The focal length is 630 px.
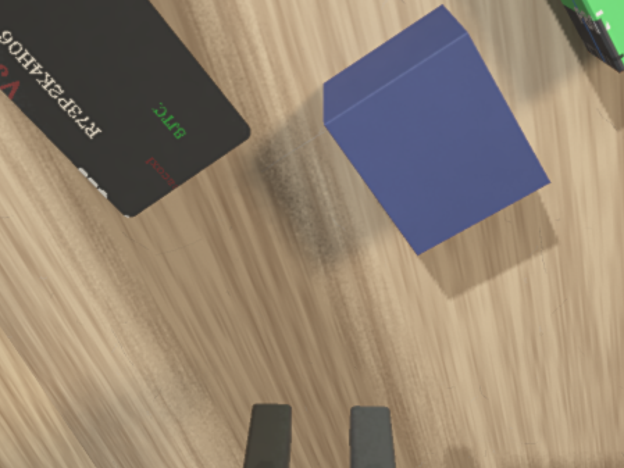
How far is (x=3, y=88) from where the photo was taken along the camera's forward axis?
19.1cm

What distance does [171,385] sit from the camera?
0.827ft

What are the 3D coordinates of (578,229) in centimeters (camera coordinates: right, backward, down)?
(9.1, -21.4, -0.1)

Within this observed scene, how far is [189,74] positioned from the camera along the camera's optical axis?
0.188 metres

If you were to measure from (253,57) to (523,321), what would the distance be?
13.7 centimetres

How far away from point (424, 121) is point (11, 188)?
137 millimetres

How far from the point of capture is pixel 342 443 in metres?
0.268

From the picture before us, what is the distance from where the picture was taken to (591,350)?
241 millimetres

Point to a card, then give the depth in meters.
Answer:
(97, 74), 0.188 meters

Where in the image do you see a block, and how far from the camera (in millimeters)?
(431,132), 160 millimeters

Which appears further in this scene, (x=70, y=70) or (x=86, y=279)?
(x=86, y=279)

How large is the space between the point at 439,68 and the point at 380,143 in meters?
0.024

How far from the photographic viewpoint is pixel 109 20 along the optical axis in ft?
0.591

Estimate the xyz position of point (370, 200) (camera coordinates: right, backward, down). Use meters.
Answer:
(0.019, -0.210, -0.011)

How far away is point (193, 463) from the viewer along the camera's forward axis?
275 millimetres

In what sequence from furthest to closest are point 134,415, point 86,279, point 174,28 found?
point 134,415 → point 86,279 → point 174,28

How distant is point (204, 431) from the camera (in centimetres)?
26.5

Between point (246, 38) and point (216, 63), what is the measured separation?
1.2 cm

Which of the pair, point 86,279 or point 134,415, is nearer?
point 86,279
